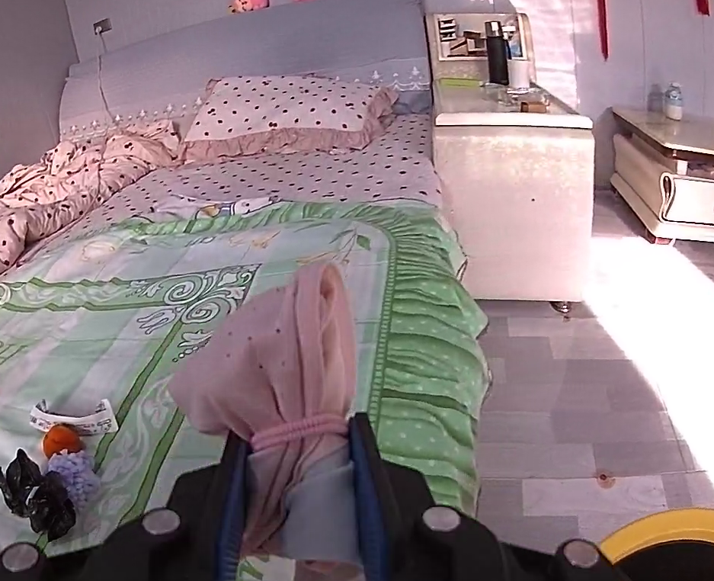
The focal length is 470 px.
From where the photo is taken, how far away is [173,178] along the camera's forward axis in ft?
5.12

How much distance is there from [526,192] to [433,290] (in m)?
0.75

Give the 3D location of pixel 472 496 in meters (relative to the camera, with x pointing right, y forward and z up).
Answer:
(0.115, 0.411, -0.195)

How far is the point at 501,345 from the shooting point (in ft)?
4.27

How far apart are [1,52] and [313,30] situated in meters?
1.64

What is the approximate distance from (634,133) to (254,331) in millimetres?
2342

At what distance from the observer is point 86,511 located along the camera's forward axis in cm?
37.7

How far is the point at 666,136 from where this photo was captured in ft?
5.19

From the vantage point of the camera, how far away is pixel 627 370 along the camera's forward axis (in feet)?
3.77

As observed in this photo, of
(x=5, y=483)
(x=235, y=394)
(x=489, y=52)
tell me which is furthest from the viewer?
(x=489, y=52)

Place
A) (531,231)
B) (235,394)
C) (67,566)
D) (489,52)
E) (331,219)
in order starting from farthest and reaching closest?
(489,52), (531,231), (331,219), (235,394), (67,566)

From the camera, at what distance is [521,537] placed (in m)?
0.80

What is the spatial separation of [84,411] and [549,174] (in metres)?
1.20

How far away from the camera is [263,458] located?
0.331 ft

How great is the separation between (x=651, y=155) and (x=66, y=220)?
231.2 centimetres

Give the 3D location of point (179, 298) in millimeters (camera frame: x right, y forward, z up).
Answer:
(-287, 722, -11)

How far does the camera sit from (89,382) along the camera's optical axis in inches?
22.19

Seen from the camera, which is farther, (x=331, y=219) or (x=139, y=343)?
(x=331, y=219)

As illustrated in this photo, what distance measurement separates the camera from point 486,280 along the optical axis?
1.38m

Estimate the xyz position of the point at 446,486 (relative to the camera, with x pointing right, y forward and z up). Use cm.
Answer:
(8.5, 39.1, -17.3)

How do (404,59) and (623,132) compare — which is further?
(623,132)

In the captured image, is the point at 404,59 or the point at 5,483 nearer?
the point at 5,483

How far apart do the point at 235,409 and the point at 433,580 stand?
0.06 m
